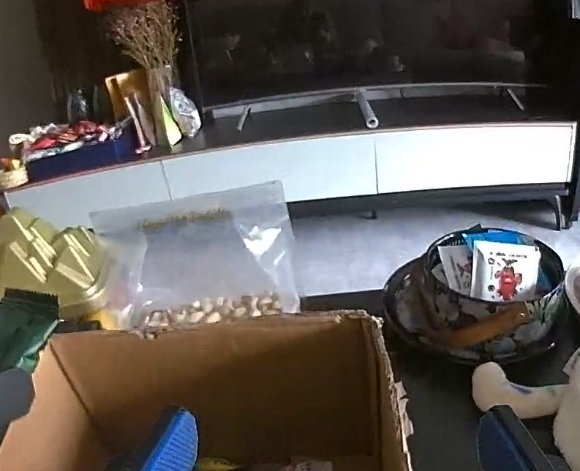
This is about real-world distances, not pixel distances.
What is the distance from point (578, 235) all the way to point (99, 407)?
4.905 ft

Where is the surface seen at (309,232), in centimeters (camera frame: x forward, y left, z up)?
(146.8, -6.4, 1.1)

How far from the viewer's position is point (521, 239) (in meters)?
0.43

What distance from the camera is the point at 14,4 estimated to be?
7.123 ft

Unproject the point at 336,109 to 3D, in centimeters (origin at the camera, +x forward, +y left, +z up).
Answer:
(147.5, -15.0, 42.7)

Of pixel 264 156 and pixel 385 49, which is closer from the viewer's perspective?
pixel 264 156

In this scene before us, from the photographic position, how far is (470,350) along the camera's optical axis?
381 mm

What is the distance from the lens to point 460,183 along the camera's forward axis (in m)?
1.32

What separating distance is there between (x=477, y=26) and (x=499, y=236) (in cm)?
123.6

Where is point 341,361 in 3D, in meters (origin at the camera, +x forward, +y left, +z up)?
(0.277, -0.032, -0.080)

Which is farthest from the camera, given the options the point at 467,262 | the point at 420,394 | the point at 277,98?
the point at 277,98

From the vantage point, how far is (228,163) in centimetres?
132.0

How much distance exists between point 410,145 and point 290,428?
3.622 feet

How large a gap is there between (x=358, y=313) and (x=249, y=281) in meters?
0.20

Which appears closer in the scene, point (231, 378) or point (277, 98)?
point (231, 378)

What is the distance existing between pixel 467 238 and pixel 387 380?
0.27 m

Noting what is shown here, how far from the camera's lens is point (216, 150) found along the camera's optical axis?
1.30 meters

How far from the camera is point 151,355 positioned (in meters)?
0.28

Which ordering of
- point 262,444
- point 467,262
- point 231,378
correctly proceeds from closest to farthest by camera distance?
point 231,378, point 262,444, point 467,262

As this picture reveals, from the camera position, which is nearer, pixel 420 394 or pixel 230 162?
pixel 420 394

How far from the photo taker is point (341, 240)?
4.597 feet

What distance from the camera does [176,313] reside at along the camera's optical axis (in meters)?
0.46

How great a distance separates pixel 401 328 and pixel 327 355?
7.66 inches
